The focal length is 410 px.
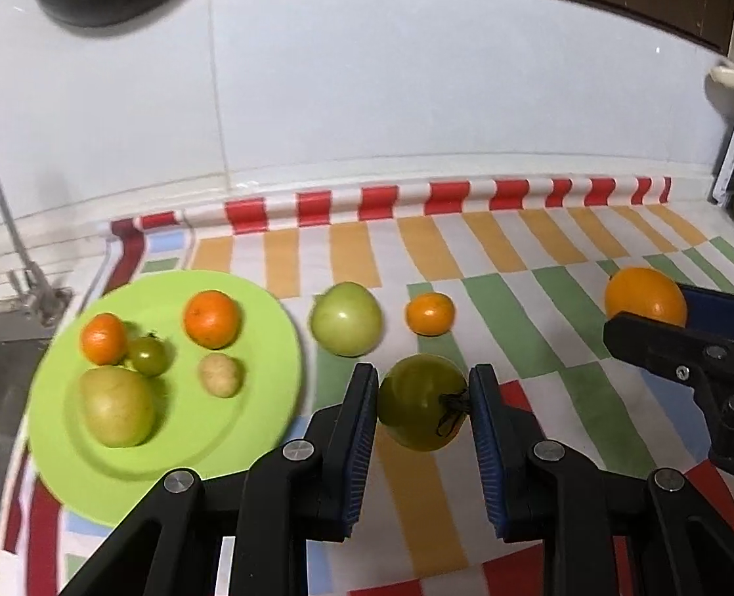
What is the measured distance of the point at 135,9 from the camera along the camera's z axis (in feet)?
0.804

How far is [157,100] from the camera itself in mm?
319

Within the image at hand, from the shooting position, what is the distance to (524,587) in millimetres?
154

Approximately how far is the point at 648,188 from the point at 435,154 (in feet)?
1.028

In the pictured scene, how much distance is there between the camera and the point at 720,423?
6.6 cm

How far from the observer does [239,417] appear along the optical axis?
23.1 centimetres

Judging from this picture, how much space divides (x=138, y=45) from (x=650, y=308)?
1.417ft

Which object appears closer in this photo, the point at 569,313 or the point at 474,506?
the point at 474,506

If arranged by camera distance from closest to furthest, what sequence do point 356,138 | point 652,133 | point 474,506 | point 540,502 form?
1. point 540,502
2. point 474,506
3. point 356,138
4. point 652,133

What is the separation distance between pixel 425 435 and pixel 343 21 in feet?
1.139

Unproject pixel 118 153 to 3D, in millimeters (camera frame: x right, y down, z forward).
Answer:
(-264, -142, 343)

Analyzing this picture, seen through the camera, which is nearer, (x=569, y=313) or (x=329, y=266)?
(x=569, y=313)

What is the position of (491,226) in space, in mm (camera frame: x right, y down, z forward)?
(130, -75, 406)

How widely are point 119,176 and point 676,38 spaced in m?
0.687

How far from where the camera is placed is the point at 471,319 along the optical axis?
0.303 meters

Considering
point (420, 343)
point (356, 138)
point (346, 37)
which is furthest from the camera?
point (356, 138)

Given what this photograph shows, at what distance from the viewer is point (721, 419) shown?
66 millimetres

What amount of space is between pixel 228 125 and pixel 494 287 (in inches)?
11.52

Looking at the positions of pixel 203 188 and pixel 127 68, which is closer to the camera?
pixel 127 68

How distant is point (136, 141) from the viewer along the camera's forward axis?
1.116ft

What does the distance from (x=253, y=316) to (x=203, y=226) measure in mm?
162

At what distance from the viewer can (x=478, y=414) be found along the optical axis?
0.100 m

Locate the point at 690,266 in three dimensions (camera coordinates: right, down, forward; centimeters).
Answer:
(36.1, -3.1, 34.5)
